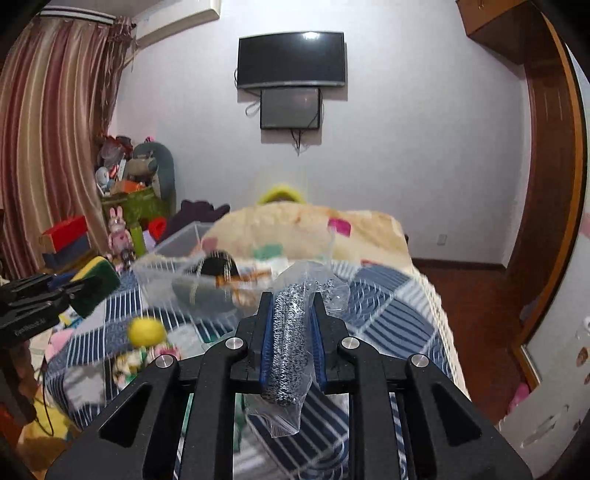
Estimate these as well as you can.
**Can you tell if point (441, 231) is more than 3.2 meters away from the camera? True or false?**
false

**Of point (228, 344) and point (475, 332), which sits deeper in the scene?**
point (475, 332)

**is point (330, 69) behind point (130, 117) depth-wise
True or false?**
false

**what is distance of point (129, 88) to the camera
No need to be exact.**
about 1.3 meters

